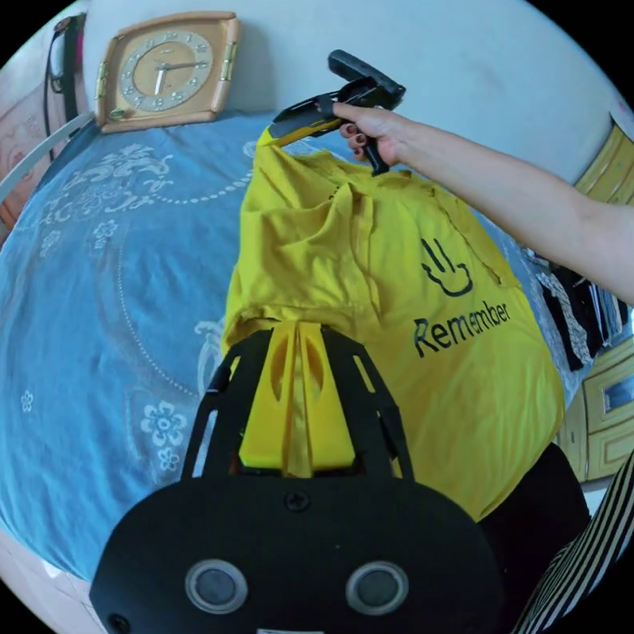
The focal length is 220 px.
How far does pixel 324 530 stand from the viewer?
1.46 inches

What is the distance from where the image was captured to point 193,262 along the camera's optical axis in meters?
0.254

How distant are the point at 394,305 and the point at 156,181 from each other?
18.58 inches

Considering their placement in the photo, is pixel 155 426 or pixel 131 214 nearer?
pixel 155 426

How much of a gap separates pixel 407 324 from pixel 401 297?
0.044 m

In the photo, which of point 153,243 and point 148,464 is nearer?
point 148,464

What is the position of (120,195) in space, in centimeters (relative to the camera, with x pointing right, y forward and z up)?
(-34.9, 27.1, 23.2)

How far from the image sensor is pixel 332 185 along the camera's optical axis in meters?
0.394

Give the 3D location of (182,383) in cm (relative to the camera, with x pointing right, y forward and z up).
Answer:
(-13.1, 18.7, -6.3)

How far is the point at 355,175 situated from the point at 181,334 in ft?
1.624

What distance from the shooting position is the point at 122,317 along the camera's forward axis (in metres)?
0.193

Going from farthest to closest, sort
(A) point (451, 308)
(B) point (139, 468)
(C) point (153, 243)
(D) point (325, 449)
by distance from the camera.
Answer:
1. (A) point (451, 308)
2. (C) point (153, 243)
3. (B) point (139, 468)
4. (D) point (325, 449)

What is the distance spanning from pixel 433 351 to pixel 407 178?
1.632ft

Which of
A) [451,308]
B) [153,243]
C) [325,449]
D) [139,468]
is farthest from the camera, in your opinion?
[451,308]

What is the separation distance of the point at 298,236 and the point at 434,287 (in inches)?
9.62

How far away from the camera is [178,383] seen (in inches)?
7.27

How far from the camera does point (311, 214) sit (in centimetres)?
32.0

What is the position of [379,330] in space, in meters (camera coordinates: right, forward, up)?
(0.079, 0.280, -0.017)

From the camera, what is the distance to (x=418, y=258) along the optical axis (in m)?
0.385

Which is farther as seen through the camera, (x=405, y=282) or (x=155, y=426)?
(x=405, y=282)

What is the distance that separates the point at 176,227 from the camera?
271 mm

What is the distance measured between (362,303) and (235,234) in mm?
201

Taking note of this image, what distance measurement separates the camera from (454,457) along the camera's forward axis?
0.743 ft
